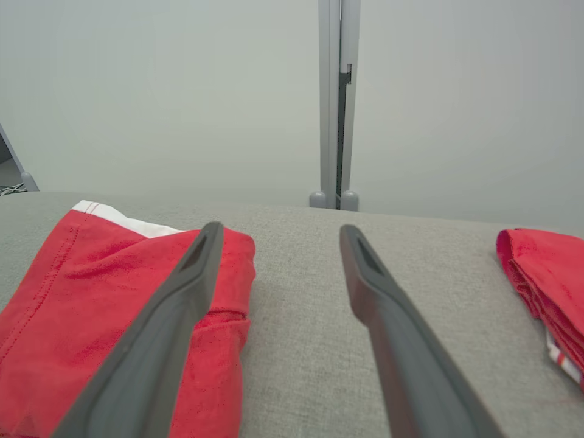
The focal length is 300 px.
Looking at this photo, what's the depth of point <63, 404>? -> About 131mm
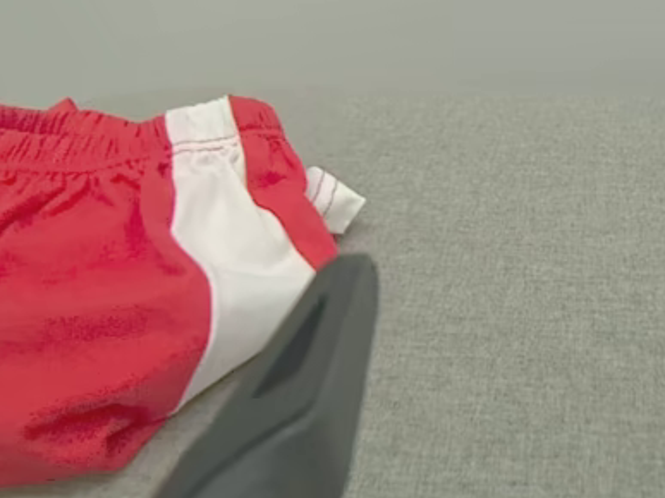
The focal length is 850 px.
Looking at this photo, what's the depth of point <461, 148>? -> About 375mm
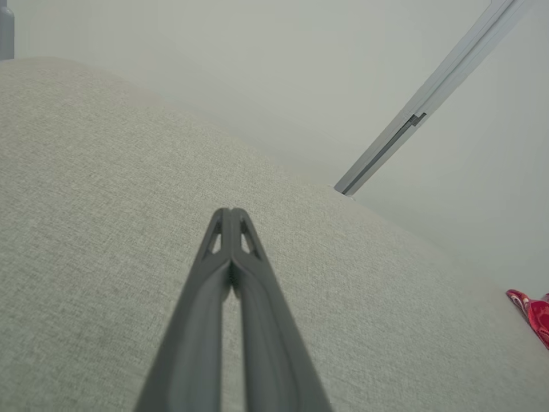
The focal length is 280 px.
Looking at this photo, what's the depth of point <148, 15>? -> About 579mm
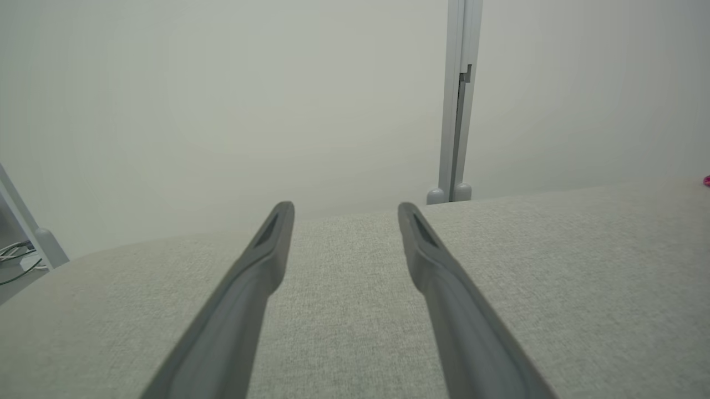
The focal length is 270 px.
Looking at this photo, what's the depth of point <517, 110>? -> About 575mm
